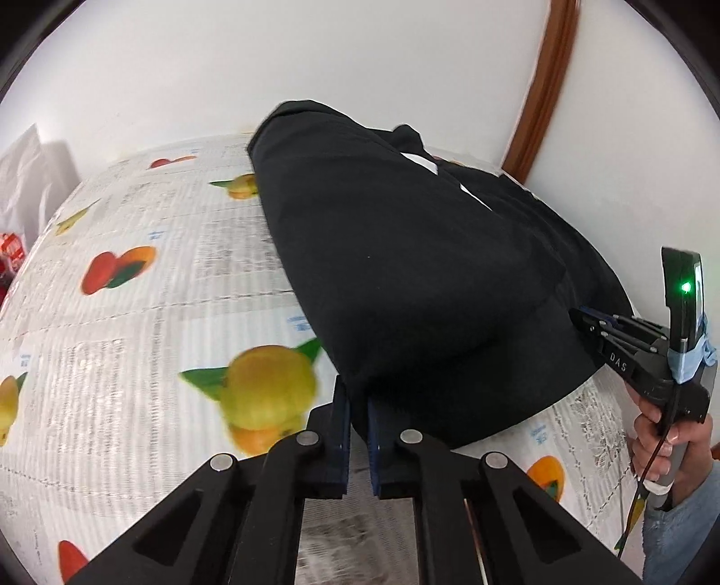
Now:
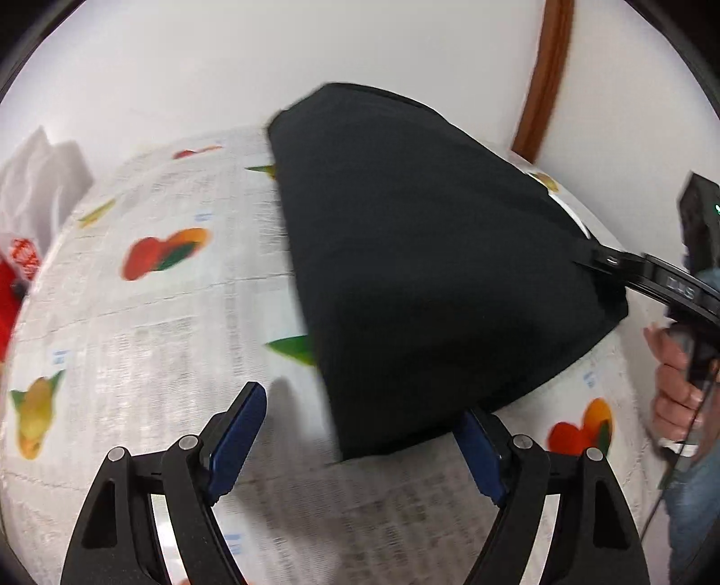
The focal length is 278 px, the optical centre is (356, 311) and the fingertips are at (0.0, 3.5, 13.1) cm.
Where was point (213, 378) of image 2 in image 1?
[134, 399]
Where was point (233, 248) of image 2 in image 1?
[172, 271]
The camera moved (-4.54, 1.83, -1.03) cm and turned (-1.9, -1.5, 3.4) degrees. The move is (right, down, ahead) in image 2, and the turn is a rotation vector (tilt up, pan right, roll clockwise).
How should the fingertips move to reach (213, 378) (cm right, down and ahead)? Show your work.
Same point in image 1: (134, 399)
Lens distortion: too large to triangulate
Depth by eye ~ 13.0 cm
Right of the camera ~ -7.6 cm
Down from the camera ~ 3.6 cm
From the fingertips = (right, down, depth) - fingertips = (-7.6, 3.6, 13.0) - (0.0, 3.5, 13.1) = (-7.6, 0.1, -0.1) cm
If I closed now, would that point be between the fingertips? no
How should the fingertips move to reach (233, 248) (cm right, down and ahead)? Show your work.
Same point in image 1: (172, 271)
Lens distortion: too large to triangulate
Depth by eye ~ 19.1 cm
Right of the camera ~ -9.3 cm
Down from the camera ~ -4.7 cm
From the fingertips = (right, down, depth) - fingertips = (-9.3, -4.7, 19.1) - (0.0, 3.5, 13.1) = (-9.3, -8.2, 6.0) cm
If I closed now, would that point be between the fingertips? no
